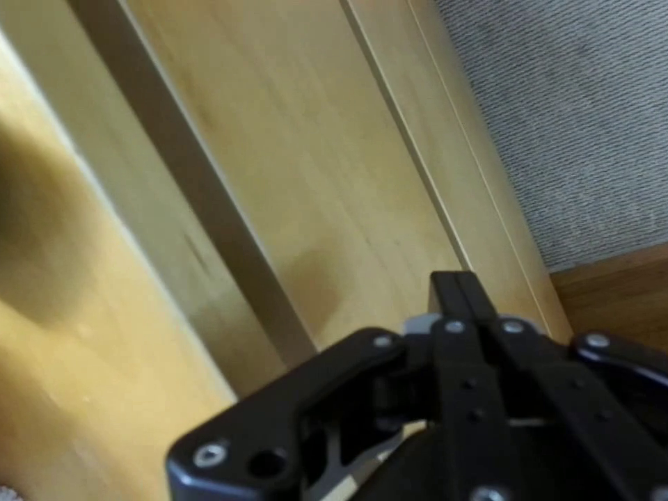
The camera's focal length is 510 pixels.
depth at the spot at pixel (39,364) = 15.1 cm
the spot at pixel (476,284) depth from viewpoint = 15.6 cm
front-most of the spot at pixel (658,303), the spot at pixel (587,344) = the spot at pixel (587,344)
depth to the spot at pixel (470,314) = 13.6 cm
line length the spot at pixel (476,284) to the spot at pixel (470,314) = 2.2 cm
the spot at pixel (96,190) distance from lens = 12.1 cm
